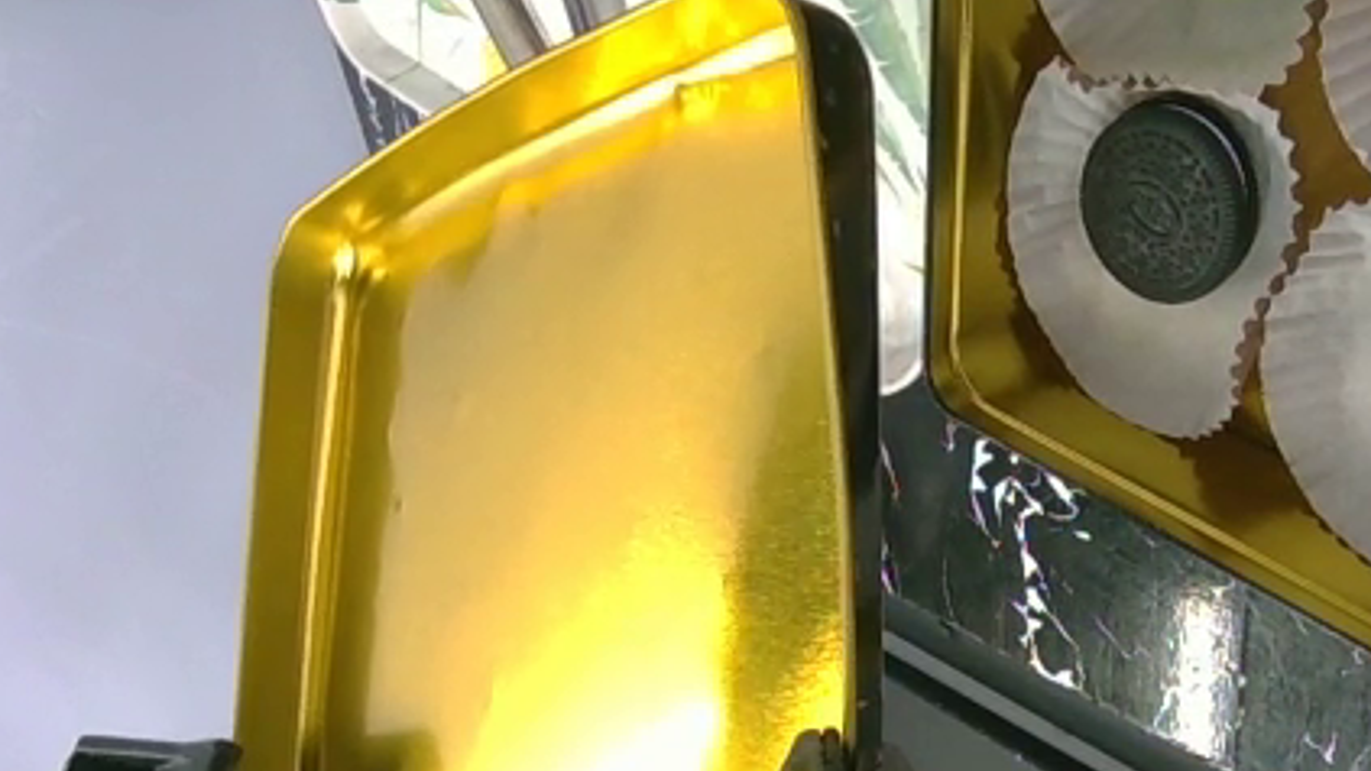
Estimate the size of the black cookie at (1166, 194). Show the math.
True size: about 4.5 cm
Endpoints: (1124, 110), (1213, 287)
Size in the image = sqrt((1213 - 1124)^2 + (287 - 110)^2) = 198 px
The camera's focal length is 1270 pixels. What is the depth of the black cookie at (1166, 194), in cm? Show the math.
Depth = focal length * true size / size in the image = 1270 * 4.5 / 198 = 28.9 cm
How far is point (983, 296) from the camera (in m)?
0.325
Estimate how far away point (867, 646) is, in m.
0.141
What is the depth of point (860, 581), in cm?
14.2
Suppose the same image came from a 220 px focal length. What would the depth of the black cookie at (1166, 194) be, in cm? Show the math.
Depth = focal length * true size / size in the image = 220 * 4.5 / 198 = 5.0 cm
